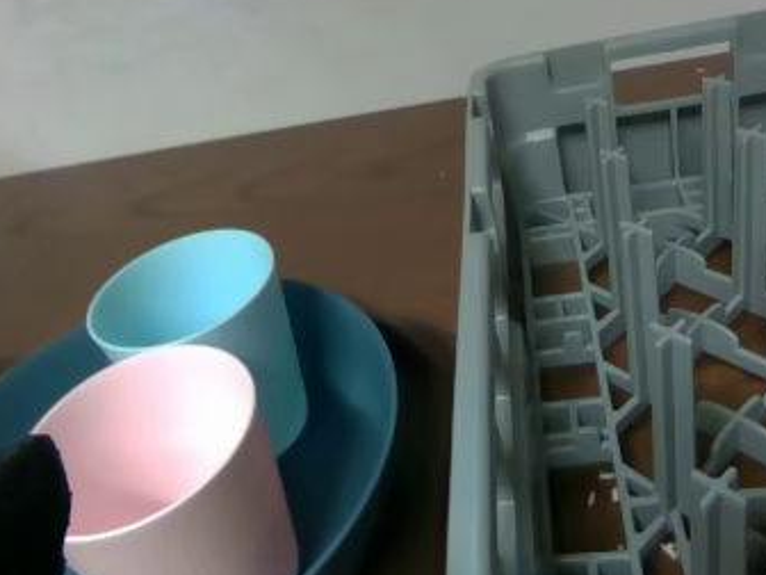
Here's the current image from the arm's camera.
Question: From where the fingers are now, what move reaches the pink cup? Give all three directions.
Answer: 6.1 cm to the left, 8.6 cm down and 7.1 cm forward in the hand's frame.

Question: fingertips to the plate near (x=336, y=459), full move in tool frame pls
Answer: The TCP reaches the plate near (x=336, y=459) after a tool-frame translation of 3.1 cm to the left, 14.4 cm down and 16.8 cm forward.

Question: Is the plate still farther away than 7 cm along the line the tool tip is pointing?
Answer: yep

